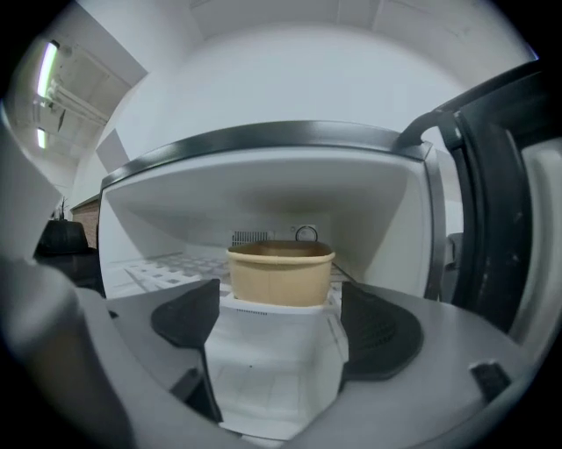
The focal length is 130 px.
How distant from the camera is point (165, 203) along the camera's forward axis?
0.164 meters

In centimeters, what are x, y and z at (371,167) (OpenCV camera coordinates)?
(6.3, -3.8, 8.0)

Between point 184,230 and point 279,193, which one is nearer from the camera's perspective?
point 279,193

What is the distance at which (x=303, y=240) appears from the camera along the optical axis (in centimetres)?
26.9

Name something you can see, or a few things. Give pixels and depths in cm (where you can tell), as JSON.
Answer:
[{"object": "fridge", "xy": [262, 141], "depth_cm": 8.1}, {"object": "tan paper container", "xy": [282, 274]}]

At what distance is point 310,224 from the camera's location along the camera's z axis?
27.0 cm

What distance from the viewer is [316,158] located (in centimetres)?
8.1

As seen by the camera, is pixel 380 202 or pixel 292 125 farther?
pixel 380 202

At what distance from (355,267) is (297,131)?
15.8 cm

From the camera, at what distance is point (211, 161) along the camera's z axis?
0.283 ft

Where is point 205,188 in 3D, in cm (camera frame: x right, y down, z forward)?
(-7.9, -3.4, 12.4)

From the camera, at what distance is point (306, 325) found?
0.247 meters

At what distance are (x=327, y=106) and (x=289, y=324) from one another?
66.1 centimetres

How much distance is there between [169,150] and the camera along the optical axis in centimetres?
8.7

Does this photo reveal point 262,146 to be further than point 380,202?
No

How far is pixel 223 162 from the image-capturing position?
0.086m

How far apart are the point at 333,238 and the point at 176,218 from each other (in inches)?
13.74

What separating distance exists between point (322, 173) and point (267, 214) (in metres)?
0.195
